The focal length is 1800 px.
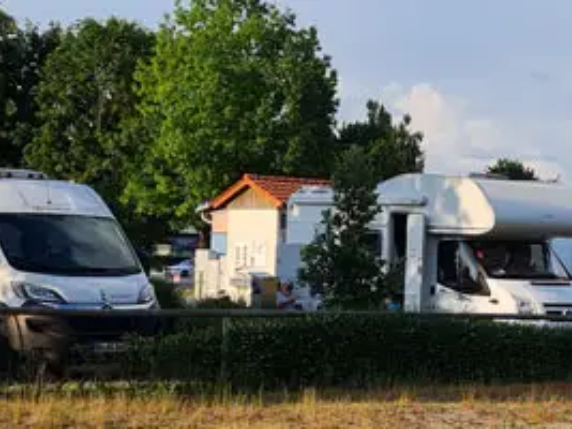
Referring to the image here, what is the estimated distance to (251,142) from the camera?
4680 centimetres

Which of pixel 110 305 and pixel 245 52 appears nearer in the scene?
pixel 110 305

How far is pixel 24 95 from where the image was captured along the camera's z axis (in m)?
55.3

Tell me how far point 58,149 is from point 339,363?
39223 mm

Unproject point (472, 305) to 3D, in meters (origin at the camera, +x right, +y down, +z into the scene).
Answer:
(2.09, 1.02, 20.05)

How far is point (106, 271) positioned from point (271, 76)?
99.9 feet

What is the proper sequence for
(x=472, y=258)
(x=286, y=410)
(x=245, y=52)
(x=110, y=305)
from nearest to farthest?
(x=286, y=410), (x=110, y=305), (x=472, y=258), (x=245, y=52)

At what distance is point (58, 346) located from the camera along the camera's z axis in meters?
15.0

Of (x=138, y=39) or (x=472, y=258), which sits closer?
(x=472, y=258)

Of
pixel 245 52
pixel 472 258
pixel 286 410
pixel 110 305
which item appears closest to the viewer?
pixel 286 410

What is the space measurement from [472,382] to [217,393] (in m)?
2.67

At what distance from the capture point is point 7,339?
15415 mm

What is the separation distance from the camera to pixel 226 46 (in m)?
46.2

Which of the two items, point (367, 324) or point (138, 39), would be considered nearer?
point (367, 324)

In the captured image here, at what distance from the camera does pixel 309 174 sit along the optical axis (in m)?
48.7

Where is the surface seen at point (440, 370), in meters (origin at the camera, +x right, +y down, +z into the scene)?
(1.31, 1.32, 15.19)

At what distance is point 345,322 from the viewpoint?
576 inches

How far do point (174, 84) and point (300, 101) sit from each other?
3.30 meters

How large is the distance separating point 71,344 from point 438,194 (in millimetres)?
6852

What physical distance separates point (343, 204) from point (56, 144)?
3438cm

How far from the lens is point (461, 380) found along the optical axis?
15.3m

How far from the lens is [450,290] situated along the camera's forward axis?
797 inches

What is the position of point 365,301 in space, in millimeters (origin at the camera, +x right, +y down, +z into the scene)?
(846, 924, 19122)
